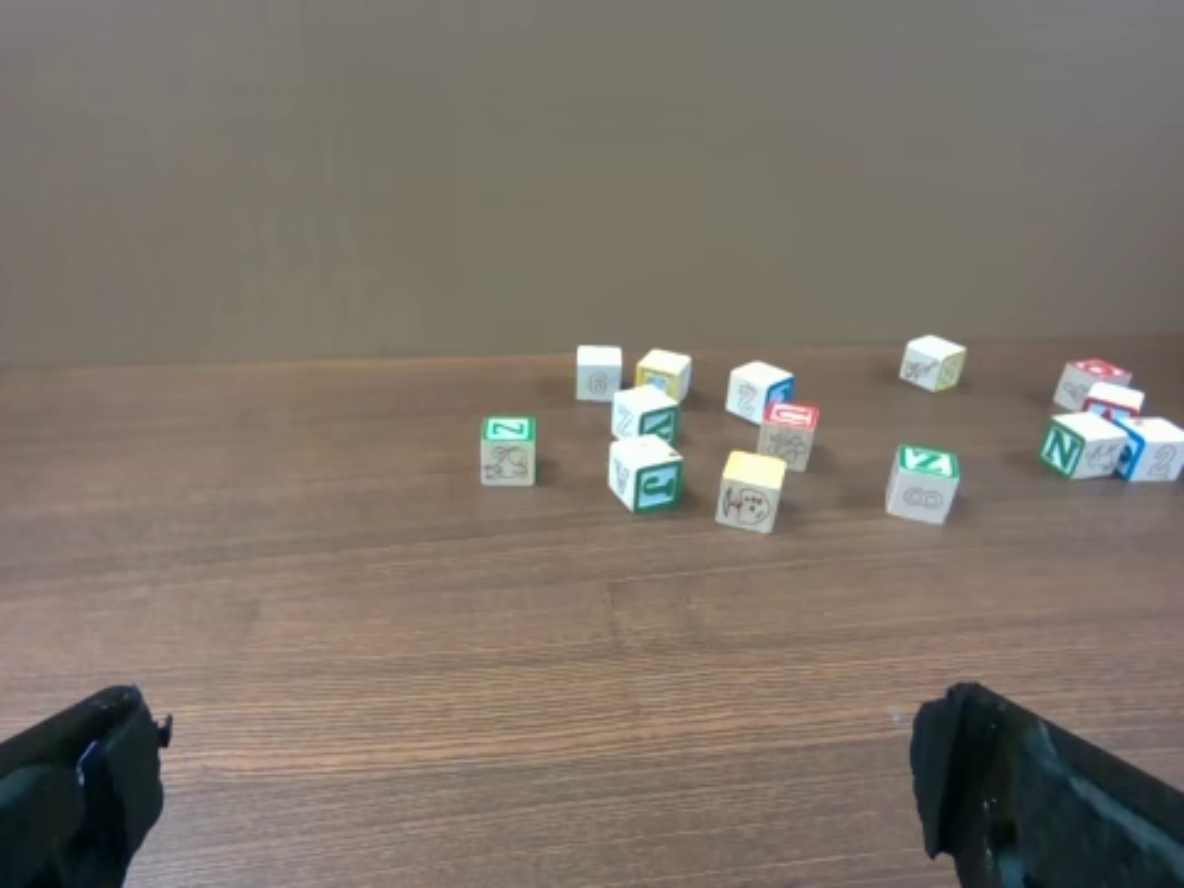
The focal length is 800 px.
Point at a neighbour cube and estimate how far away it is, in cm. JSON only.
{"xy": [923, 479], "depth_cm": 42.8}
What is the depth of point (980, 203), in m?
0.62
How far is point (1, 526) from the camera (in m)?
0.42
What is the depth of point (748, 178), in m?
0.59
